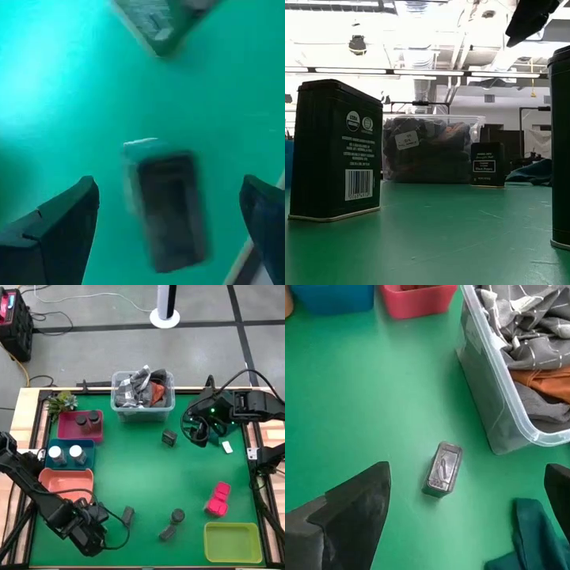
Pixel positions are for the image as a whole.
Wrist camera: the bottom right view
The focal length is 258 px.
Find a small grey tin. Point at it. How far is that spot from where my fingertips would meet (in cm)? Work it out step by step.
Where the fingertips would meet: at (470, 473), depth ≈ 10.9 cm
Small grey tin: at (442, 469), depth ≈ 29.8 cm
Forward = object depth - fingertip depth = 29.8 - 10.9 = 18.9 cm
Right of the fingertips ≈ -1.3 cm
Down from the fingertips ≈ 2.8 cm
Straight-line distance = √(forward² + right² + down²) = √(18.9² + (-1.3)² + 2.8²) = 19.2 cm
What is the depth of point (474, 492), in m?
0.38
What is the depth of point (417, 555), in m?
0.34
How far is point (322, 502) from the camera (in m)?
0.07
